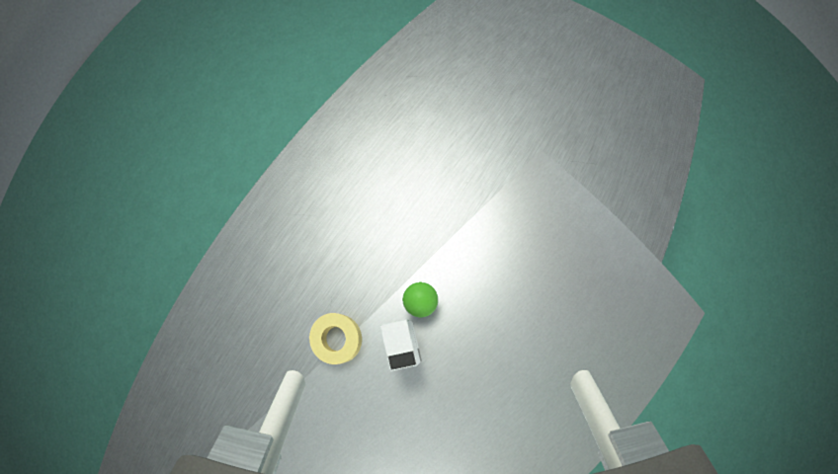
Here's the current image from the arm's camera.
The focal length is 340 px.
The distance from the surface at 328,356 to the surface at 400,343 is 11 cm.
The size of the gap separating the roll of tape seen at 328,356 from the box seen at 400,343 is 4 cm.
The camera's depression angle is 73°.
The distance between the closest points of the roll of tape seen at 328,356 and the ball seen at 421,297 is 6 cm.
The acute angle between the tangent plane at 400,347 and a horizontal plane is 0°.
